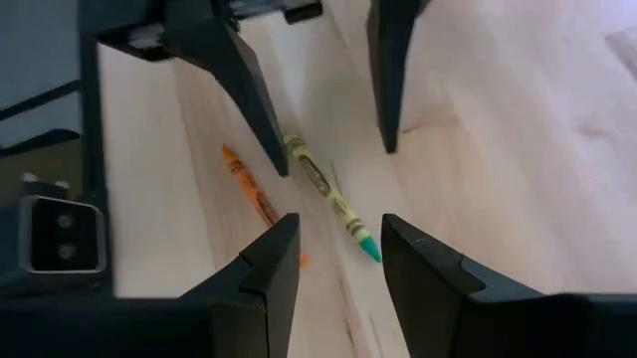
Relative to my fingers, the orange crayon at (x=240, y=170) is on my left.
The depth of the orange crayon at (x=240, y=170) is 0.20 metres.
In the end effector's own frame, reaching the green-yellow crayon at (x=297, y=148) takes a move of 0.02 metres to the left, 0.00 metres up and 0.09 metres forward.
